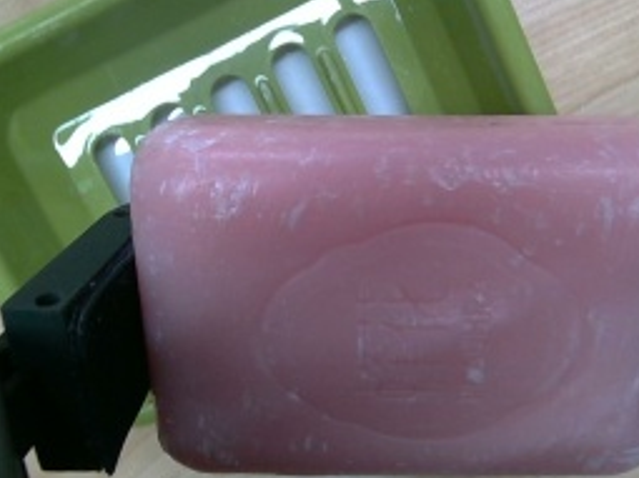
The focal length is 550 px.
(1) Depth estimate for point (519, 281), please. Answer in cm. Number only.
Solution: 6.3
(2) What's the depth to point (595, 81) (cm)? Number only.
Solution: 14.3
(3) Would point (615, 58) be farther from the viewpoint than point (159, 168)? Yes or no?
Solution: yes
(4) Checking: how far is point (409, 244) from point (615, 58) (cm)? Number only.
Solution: 11.6
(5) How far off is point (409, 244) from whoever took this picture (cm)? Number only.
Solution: 6.2
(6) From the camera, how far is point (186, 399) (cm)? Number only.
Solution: 7.3
